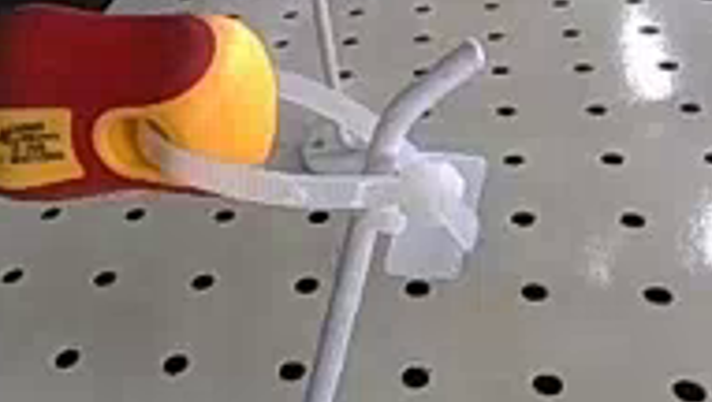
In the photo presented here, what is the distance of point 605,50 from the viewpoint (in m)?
0.325

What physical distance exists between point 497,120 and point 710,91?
7.5 cm

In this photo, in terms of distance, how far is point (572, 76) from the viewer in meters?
0.310

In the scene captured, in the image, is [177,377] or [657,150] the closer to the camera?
[177,377]

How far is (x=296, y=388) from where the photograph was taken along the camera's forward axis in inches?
7.88

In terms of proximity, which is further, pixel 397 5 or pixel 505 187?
pixel 397 5

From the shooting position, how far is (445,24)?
13.95 inches

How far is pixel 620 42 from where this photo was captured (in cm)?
33.0

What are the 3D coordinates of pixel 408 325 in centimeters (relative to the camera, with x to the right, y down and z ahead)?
(1.2, 3.1, 21.4)

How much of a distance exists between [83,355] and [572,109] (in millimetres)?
182

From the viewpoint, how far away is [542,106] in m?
0.296

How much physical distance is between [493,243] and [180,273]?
0.089m

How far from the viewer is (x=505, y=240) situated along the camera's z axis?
0.239 metres

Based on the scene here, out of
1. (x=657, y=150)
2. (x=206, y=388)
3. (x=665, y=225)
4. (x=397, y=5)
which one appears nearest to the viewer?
(x=206, y=388)

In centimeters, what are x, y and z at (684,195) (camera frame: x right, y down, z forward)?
(9.4, -0.3, 25.0)

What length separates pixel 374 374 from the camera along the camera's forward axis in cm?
20.2

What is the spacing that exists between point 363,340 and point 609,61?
0.547 feet

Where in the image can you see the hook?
[326, 374]
